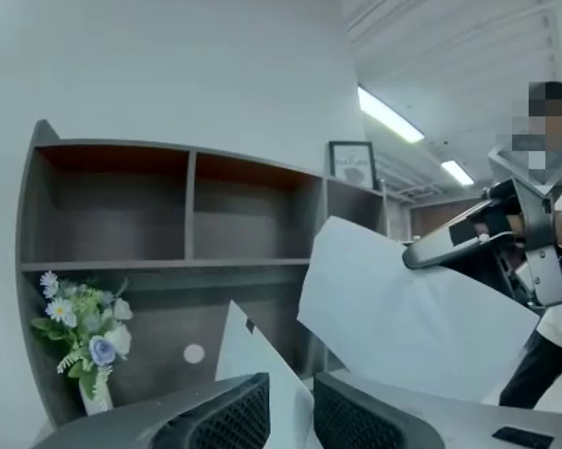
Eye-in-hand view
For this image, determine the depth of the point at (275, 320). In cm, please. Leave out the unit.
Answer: 54
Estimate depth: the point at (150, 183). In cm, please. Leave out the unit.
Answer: 45
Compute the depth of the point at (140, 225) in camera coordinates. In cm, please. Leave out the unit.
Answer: 43
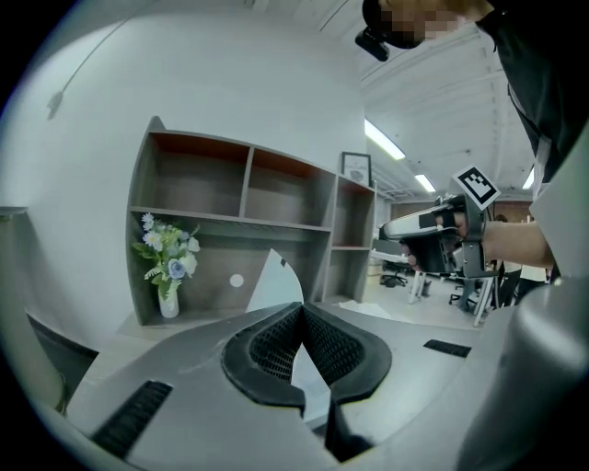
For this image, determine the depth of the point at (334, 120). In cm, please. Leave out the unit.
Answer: 62
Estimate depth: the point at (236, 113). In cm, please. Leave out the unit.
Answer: 41
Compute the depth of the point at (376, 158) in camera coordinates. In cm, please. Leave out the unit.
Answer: 274
